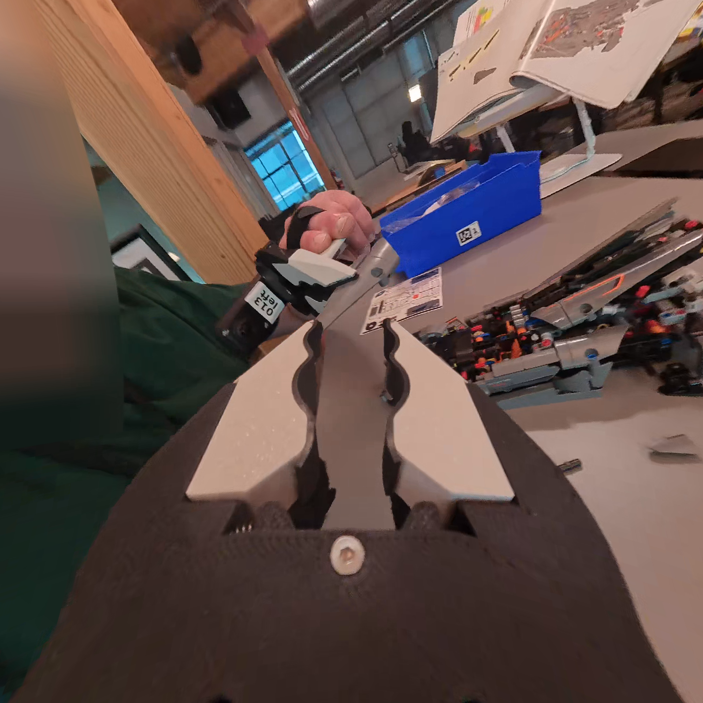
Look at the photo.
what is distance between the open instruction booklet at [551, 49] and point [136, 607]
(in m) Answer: 0.794 meters
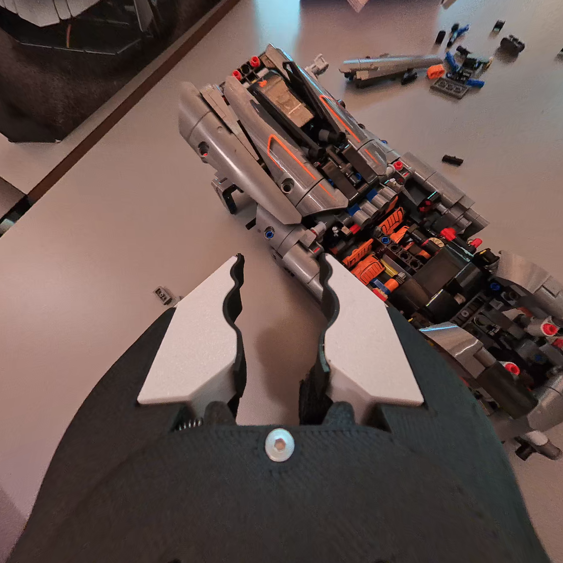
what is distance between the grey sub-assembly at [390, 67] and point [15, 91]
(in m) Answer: 0.379 meters
